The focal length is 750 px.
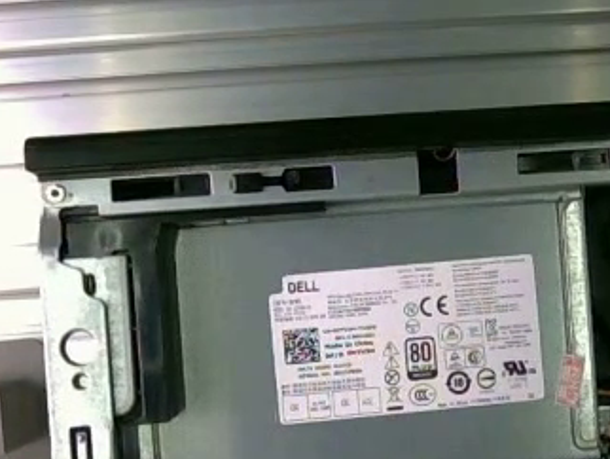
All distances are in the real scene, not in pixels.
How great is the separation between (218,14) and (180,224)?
20.2 centimetres

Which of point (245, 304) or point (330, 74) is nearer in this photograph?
point (245, 304)

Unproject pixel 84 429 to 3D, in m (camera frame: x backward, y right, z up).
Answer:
(-0.196, -0.059, -0.053)

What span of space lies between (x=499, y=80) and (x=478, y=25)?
0.030 m

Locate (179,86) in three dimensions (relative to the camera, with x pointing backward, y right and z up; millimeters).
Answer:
(-383, -62, 70)

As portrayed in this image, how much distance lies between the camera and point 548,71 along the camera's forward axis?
0.387 meters

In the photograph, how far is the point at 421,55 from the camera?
38.7cm

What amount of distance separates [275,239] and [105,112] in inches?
7.78

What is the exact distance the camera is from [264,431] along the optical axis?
8.33 inches

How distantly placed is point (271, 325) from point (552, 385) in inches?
3.30

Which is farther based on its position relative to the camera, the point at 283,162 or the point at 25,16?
the point at 25,16

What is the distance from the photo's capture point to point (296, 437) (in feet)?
0.694

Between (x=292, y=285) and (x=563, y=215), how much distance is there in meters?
0.082

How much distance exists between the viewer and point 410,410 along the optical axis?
21.3cm

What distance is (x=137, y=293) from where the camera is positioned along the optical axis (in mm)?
203

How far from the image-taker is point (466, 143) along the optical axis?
8.27 inches

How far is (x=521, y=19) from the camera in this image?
38.9 centimetres

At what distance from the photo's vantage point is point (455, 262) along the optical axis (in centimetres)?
21.7

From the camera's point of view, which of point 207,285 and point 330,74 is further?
point 330,74

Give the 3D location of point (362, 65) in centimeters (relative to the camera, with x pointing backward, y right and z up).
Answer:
(-38.6, 2.9, 8.1)

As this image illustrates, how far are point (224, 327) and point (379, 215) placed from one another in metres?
0.055
